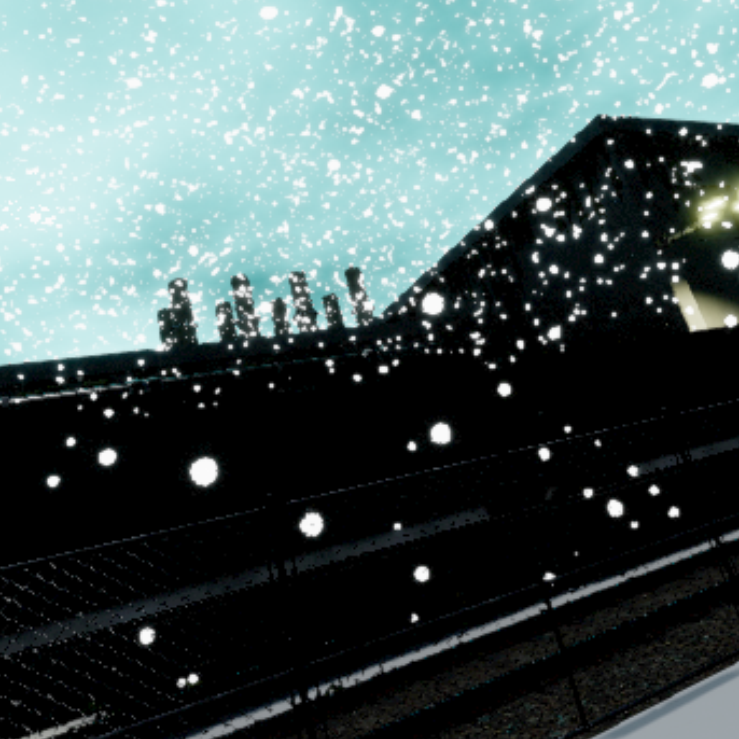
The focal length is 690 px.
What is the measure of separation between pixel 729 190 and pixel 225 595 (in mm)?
31373

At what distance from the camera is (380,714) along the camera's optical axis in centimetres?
776

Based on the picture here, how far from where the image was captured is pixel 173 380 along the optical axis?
27214mm

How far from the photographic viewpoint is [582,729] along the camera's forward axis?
219 inches

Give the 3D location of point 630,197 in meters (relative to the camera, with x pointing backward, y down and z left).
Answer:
(-28.05, -7.45, -11.00)

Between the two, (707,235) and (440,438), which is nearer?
(440,438)

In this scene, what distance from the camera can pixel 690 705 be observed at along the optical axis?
5842 mm

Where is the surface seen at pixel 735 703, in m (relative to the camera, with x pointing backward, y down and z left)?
(-5.60, 2.44, -2.77)

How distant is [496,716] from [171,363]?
929 inches

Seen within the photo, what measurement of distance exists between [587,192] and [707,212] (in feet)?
21.2

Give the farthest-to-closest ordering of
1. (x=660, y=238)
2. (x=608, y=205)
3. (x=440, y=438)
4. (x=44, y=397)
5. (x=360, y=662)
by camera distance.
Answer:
1. (x=608, y=205)
2. (x=660, y=238)
3. (x=44, y=397)
4. (x=360, y=662)
5. (x=440, y=438)

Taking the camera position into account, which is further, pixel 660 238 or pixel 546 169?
pixel 546 169

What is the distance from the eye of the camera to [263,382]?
94.1 feet

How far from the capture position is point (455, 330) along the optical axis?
34.1 m

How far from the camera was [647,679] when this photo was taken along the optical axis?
19.6 ft

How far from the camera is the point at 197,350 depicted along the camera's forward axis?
28.5 m

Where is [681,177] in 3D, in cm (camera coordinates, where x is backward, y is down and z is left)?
(-3052, -903, -1442)

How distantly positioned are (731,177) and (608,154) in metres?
8.01

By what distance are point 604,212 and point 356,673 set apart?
25.2m

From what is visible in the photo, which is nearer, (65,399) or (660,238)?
(65,399)

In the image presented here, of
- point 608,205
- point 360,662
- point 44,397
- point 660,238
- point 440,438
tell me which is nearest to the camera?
point 440,438

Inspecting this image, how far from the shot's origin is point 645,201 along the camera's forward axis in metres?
28.1

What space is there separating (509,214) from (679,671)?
30.2 metres
